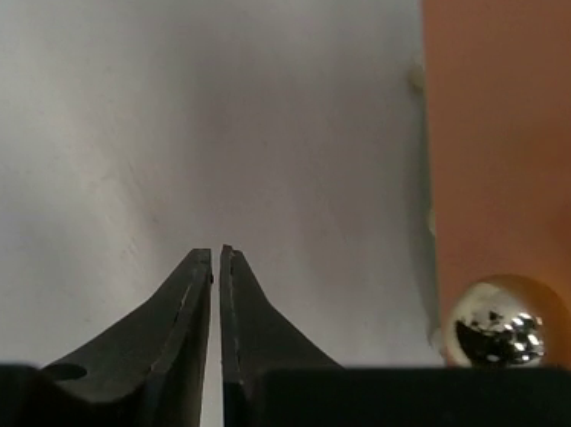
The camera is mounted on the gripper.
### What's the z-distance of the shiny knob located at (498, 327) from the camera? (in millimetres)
115 millimetres

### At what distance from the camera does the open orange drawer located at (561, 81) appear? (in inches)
4.6 inches

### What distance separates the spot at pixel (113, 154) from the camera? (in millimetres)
277 millimetres

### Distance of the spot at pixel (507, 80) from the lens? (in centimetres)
12.5 centimetres

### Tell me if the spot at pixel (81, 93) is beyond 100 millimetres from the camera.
yes

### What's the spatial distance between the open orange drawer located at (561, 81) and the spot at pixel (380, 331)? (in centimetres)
24.2 centimetres

